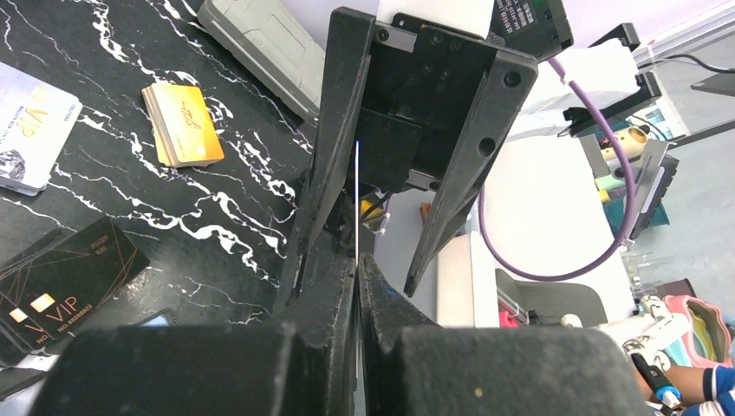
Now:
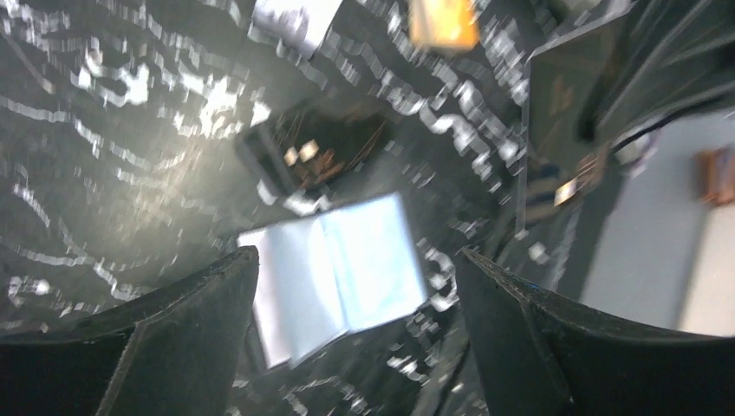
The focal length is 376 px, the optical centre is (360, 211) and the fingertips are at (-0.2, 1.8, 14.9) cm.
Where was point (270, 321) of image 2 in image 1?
out of view
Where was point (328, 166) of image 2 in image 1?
[71, 315]
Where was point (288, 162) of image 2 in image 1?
[14, 322]
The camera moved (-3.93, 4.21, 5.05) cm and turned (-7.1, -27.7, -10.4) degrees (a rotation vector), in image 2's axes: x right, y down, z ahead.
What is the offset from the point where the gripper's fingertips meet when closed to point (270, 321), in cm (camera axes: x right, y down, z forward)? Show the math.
Match in image 1: out of view, so can't triangulate
Depth by eye ≈ 25.8 cm
Right of the camera = (x - centre x) · depth / focal length = (270 - 360) · 25.8 / 376 = -6.2 cm
Down from the camera = (y - centre y) · depth / focal length = (321 - 211) · 25.8 / 376 = 7.5 cm
From the fingertips = (right, down, depth) - fingertips = (-6.2, 7.5, 25.8) - (-0.2, 1.8, 14.9) = (-6.0, 5.7, 10.9) cm
Between the fingers? no
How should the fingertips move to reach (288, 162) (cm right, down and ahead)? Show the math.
Match in image 1: (14, 322)
Lens distortion: small
Corrected for the turn = (14, 322) rotated by (7.1, 27.7, 10.4) degrees = (256, 218)
Parallax in y = 218 - 162 = 56 px
Pixels from centre = 218 - 211 = 7 px
Depth = (focal length · move down - pixels from centre · move ahead) / parallax = (376 · 4.21 - 7 · 5.05) / 56 = (1582.96 - 35.35) / 56 = 1547.61 / 56 = 27.6 cm
Right of the camera = (x - centre x) · depth / focal length = (288 - 360) · 27.6 / 376 = -5.3 cm
Down from the camera = (y - centre y) · depth / focal length = (162 - 211) · 27.6 / 376 = -3.6 cm
From the fingertips = (right, down, depth) - fingertips = (-5.3, -3.6, 27.6) - (-0.2, 1.8, 14.9) = (-5.1, -5.4, 12.7) cm
Between the fingers? no
